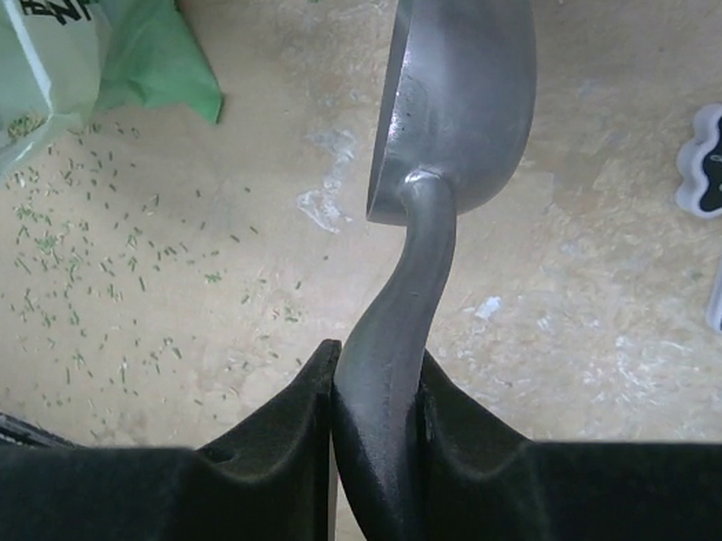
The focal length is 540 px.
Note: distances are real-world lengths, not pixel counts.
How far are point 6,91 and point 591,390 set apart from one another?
1.167 ft

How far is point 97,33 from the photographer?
266 millimetres

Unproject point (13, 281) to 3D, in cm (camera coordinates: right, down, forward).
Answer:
(-30.0, 1.0, 47.2)

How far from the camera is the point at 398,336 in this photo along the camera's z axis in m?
0.108

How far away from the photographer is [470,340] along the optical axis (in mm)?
300

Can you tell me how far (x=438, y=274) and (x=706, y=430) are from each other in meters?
0.218

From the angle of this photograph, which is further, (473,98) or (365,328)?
(473,98)

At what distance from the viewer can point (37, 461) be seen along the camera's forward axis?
0.034 metres

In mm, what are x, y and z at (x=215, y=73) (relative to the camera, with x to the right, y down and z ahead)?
(-88, -119, 333)

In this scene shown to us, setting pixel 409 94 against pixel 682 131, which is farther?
pixel 682 131

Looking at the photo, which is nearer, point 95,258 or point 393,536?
point 393,536

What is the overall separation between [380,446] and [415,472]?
0.080 feet

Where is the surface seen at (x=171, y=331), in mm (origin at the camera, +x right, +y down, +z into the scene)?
(-139, 45, 401)

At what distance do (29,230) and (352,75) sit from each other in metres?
0.312

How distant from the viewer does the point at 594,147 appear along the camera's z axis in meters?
0.252

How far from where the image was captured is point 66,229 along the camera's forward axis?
425 mm

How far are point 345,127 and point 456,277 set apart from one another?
10.4 cm

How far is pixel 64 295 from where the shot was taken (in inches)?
17.55

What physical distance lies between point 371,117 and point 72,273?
28.6 cm

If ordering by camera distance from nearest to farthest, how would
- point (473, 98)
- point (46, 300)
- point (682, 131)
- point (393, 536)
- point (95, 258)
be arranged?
point (393, 536) → point (473, 98) → point (682, 131) → point (95, 258) → point (46, 300)

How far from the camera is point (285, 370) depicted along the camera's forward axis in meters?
0.363

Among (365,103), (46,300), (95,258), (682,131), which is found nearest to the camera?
(682,131)

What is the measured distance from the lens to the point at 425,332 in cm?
11.3
